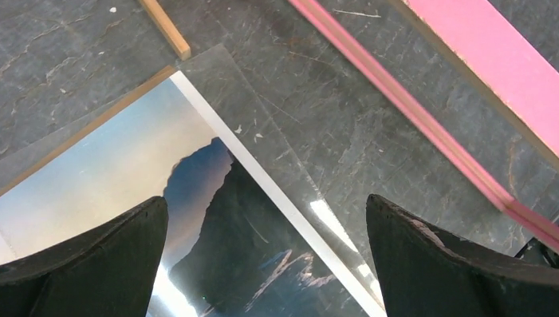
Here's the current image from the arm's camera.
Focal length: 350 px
[request] I want to know how far the surface at (431, 102) is from the camera.
[reply] About 47.4 centimetres.
[request] How long would a straight line from the surface at (323, 112) to the surface at (355, 177) be?
[reply] About 9.0 centimetres.
[request] closer to camera: the surface at (355, 177) or the surface at (108, 173)?
[reply] The surface at (108, 173).
[request] camera to the surface at (45, 126) distance pls
[reply] About 36.1 centimetres.
[request] I'd like the distance from the camera to the surface at (427, 60).
[reply] About 48.2 centimetres.
